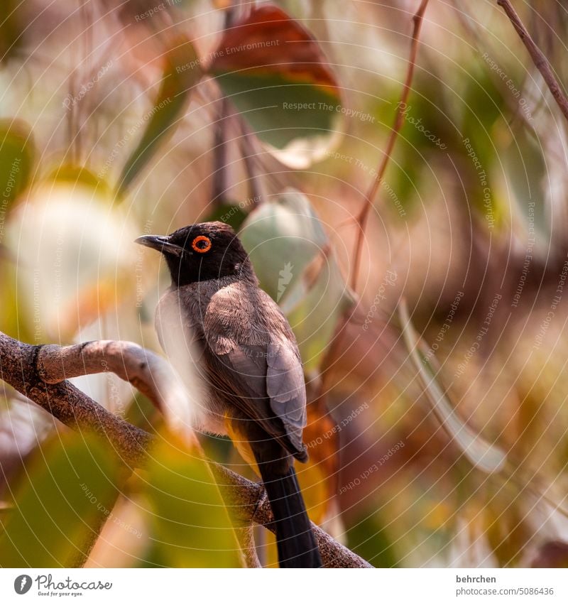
**Question:** Tell me the width of the bulbul in the real world.
**Answer:** 5.4 cm

